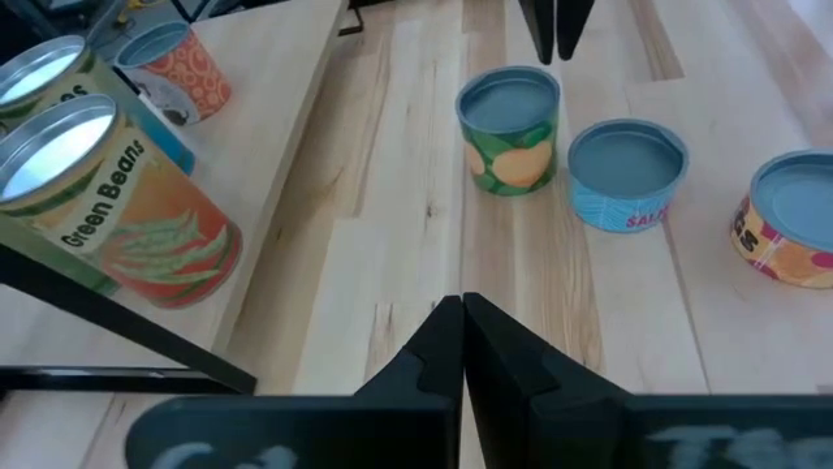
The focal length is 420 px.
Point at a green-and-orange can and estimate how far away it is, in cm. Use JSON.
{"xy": [96, 190], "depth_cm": 18.0}
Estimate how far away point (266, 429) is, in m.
0.036
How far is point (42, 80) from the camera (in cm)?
23.6
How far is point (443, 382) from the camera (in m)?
0.062
